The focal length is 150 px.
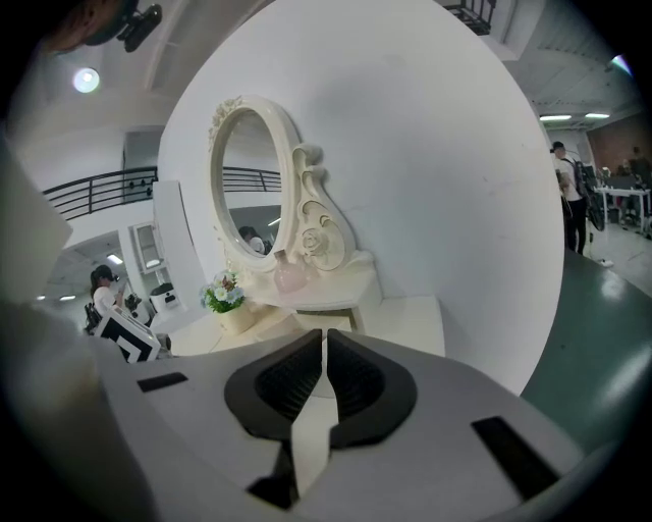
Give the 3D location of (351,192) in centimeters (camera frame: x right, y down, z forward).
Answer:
(5.6, -14.9, 33.7)

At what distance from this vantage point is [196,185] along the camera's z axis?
786 mm

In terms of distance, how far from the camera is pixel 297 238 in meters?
0.41

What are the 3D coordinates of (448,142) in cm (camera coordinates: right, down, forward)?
(22.9, -21.8, 20.6)

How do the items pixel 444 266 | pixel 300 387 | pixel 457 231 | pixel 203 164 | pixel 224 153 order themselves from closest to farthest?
pixel 300 387 → pixel 457 231 → pixel 444 266 → pixel 224 153 → pixel 203 164

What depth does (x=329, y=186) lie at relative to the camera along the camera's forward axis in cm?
35.8

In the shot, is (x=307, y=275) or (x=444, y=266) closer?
(x=444, y=266)

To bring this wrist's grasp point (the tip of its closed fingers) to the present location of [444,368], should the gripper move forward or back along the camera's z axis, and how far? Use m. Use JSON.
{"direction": "back", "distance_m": 0.057}

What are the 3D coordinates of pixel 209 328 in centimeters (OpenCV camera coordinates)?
(-46.5, 28.2, 48.7)

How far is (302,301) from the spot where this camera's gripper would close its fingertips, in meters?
0.19

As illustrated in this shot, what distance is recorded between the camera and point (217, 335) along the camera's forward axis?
416mm

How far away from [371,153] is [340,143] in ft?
0.26

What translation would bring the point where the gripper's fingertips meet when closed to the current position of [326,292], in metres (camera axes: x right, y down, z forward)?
(0.005, 0.015, 0.188)

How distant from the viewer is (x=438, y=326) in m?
0.22

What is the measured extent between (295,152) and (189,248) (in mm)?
1324

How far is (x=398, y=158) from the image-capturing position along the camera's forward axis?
26.5cm

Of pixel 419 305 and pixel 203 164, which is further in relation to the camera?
pixel 203 164

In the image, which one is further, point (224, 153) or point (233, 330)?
point (224, 153)

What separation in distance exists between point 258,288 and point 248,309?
90mm

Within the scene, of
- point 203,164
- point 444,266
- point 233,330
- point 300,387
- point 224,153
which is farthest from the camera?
point 203,164

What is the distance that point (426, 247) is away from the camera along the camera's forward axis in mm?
290

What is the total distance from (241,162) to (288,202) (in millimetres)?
349

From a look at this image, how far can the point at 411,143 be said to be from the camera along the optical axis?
24.3cm

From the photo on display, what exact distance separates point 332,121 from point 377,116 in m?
0.11

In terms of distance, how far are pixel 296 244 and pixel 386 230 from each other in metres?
0.23

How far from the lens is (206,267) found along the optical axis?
102.6 cm

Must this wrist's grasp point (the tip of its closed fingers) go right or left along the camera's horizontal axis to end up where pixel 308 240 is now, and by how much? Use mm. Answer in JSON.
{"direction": "left", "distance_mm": 40}
